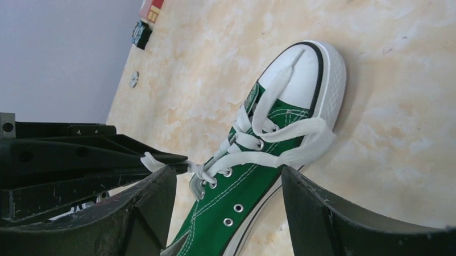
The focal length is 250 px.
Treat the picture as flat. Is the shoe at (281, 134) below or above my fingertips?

above

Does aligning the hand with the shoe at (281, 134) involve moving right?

yes

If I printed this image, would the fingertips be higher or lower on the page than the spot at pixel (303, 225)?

higher

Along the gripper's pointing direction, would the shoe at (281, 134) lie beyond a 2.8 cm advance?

yes

